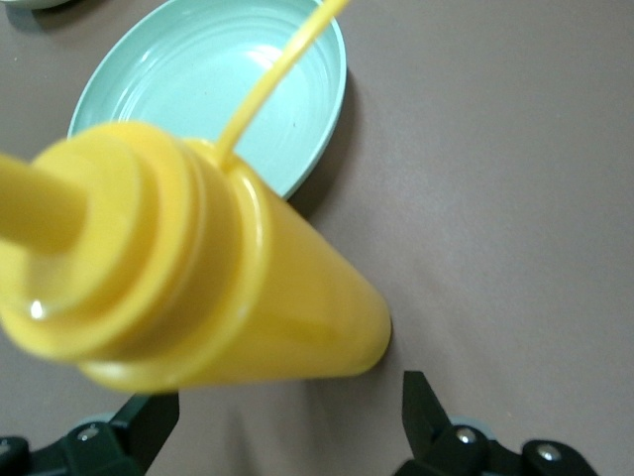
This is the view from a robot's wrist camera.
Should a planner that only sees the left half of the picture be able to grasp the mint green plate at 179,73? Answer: Yes.
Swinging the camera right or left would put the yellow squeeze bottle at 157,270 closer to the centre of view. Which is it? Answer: Left.
